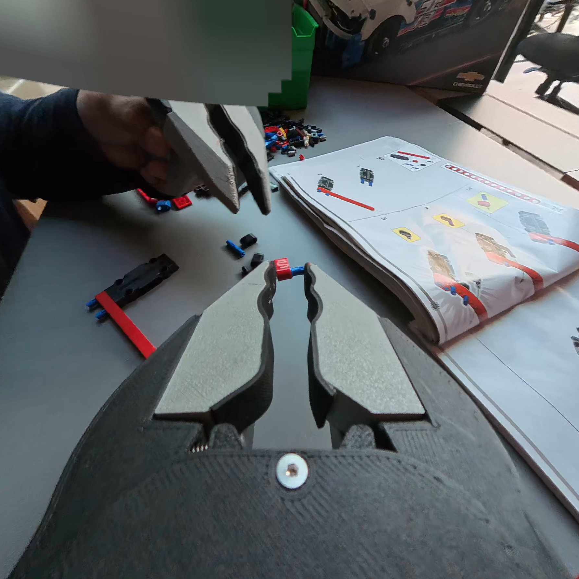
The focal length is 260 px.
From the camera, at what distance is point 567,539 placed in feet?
0.41

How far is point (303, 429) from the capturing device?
156mm

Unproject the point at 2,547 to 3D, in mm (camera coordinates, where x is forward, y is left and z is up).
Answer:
(128, 140, -127)

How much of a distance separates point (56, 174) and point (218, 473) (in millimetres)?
333

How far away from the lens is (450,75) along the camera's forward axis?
1.550ft

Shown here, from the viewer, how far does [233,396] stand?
0.07 metres

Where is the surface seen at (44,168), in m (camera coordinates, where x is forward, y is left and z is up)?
(0.254, 0.234, 0.115)

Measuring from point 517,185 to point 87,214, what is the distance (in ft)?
1.59

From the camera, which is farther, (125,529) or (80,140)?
(80,140)

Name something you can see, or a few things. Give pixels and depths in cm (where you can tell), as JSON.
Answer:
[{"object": "grey tabletop", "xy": [63, 401], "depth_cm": 16.9}, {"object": "long red beam", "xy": [127, 325], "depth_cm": 19.5}, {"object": "short blue pin", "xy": [299, 271]}]

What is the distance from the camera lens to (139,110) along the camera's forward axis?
0.18 metres

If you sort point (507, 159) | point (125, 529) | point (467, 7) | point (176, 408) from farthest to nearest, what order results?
point (467, 7)
point (507, 159)
point (176, 408)
point (125, 529)

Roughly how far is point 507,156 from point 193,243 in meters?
0.41

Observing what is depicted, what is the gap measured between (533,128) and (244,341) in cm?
54.8

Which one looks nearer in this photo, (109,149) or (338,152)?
(109,149)

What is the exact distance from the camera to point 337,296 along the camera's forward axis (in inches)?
4.18

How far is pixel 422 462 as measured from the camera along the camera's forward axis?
2.14 inches

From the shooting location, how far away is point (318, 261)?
0.24 metres
